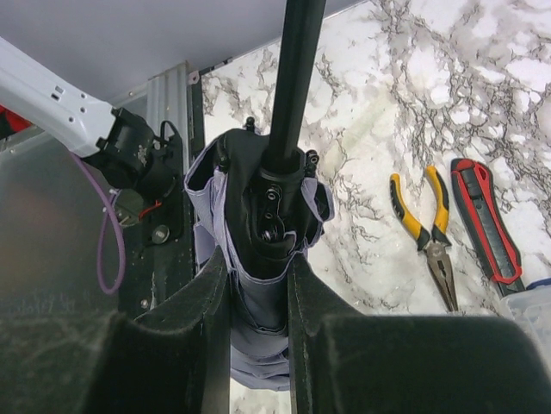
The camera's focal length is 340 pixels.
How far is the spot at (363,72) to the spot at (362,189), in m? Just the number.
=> 0.20
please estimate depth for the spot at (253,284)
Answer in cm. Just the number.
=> 11
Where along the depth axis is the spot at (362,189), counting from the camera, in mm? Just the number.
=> 426
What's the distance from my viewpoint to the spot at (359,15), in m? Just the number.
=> 0.56
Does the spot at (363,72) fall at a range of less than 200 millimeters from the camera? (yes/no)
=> No.
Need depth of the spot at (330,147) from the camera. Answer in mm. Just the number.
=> 470
